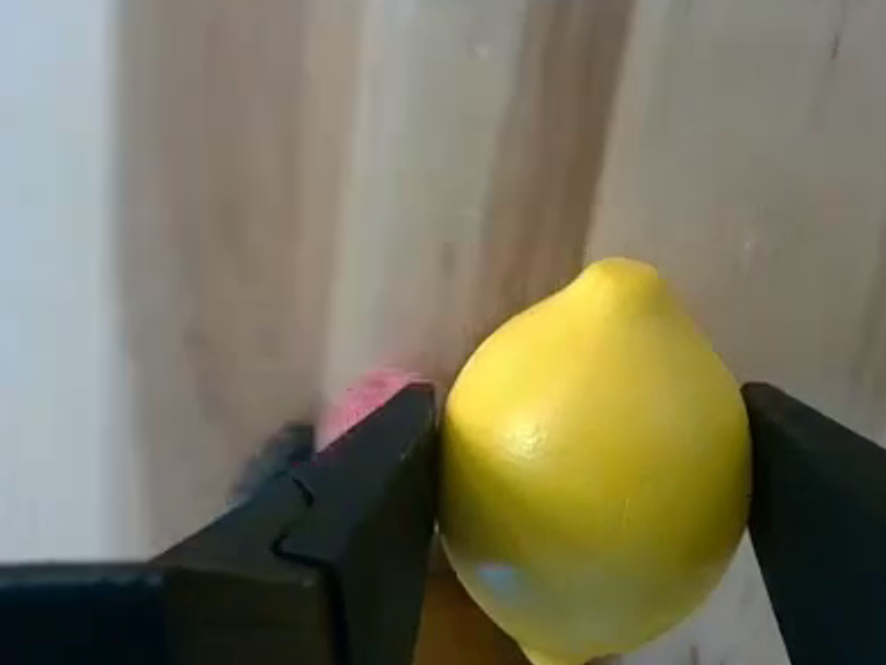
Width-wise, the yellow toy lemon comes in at 2 inches.
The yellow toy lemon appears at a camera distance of 3 inches.
